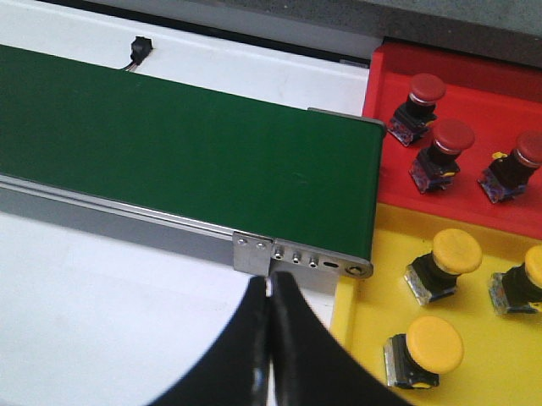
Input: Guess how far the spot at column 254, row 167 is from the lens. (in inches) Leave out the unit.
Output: 14.5
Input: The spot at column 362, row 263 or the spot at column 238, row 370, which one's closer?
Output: spot at column 238, row 370
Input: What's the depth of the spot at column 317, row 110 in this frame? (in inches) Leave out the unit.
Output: 16.2
